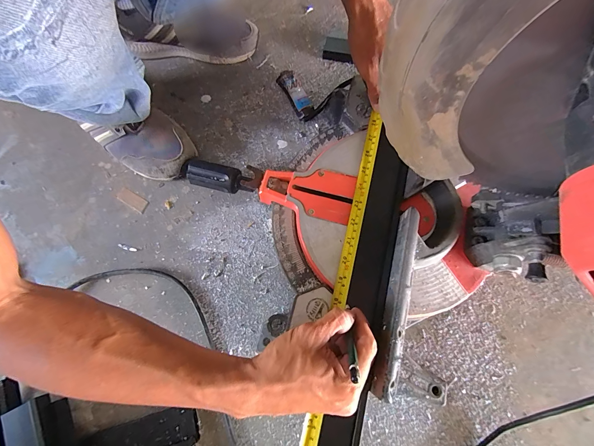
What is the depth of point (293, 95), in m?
0.520
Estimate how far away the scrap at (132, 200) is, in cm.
46.7
